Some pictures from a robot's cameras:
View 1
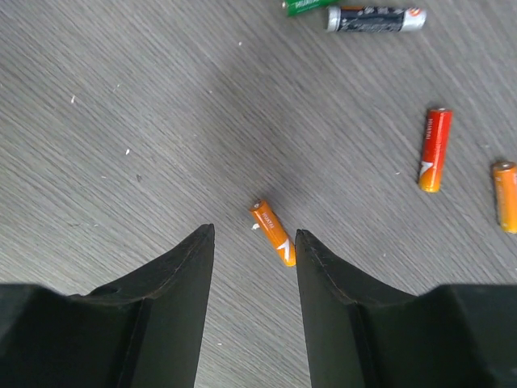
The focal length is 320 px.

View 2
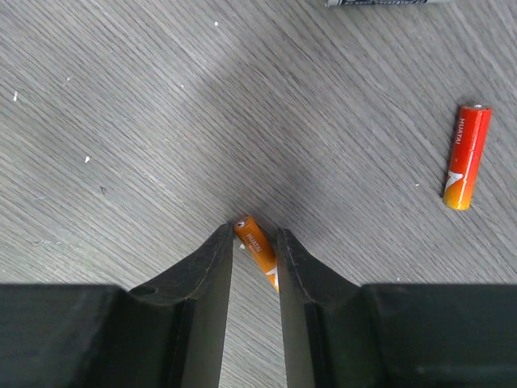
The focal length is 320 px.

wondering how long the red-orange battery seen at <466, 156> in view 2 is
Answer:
43 mm
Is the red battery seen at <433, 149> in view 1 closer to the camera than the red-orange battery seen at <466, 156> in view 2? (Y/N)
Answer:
N
